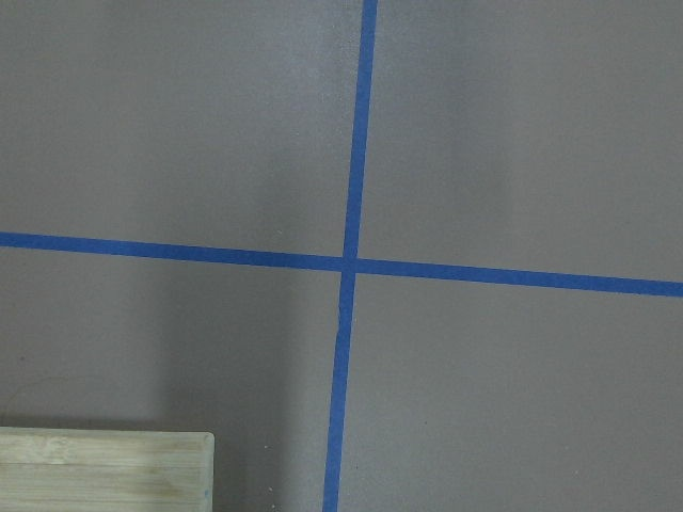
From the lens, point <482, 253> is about 34.2 cm away.
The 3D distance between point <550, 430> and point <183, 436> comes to 24.7 cm.
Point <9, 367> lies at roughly 33.9 cm from the camera.
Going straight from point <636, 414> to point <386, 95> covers 28.1 cm.
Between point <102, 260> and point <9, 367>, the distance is 9.8 cm.
